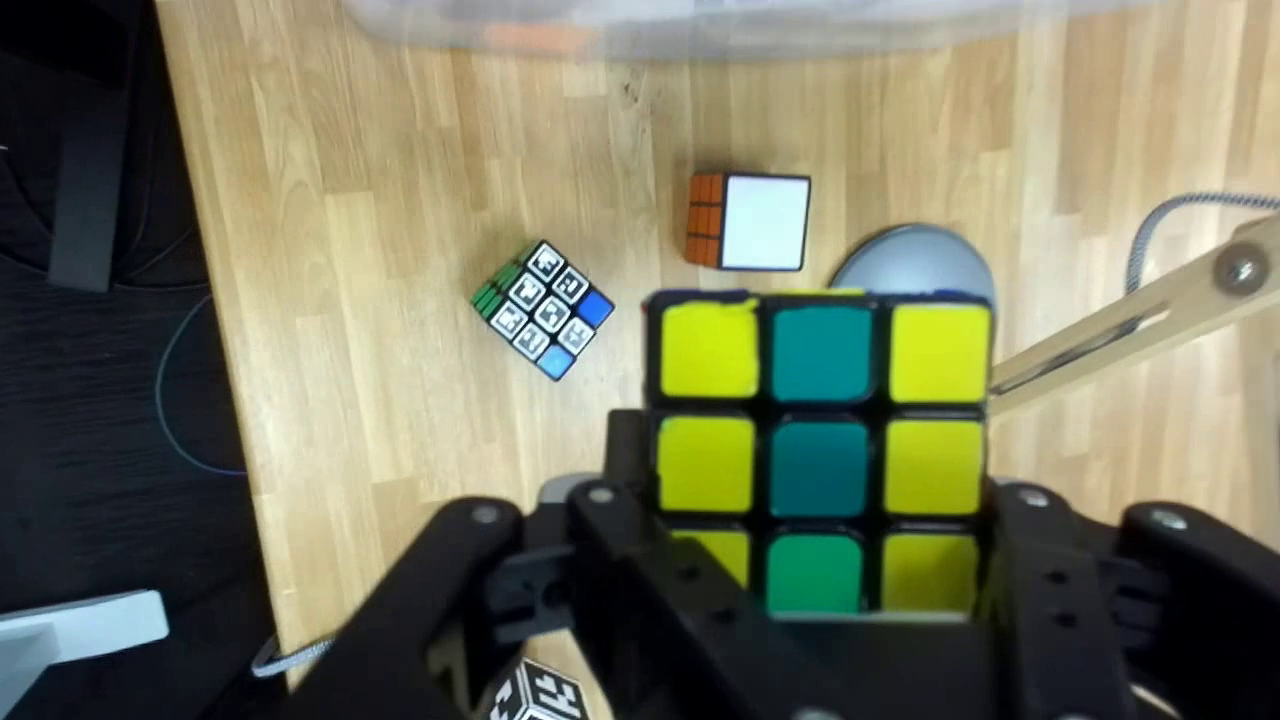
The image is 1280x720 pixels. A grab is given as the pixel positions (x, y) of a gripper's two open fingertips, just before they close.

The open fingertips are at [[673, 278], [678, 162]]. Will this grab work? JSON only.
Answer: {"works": false, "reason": "slips"}

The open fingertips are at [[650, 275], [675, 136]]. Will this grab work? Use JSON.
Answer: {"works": false, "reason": "misses"}

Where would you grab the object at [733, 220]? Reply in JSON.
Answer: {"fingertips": [[735, 283], [750, 157]]}

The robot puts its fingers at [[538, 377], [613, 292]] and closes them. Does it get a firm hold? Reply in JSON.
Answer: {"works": true}

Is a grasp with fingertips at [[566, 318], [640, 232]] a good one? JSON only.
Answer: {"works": false, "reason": "finger_hits_object"}

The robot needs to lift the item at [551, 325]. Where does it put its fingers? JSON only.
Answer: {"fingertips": [[489, 257], [591, 349]]}

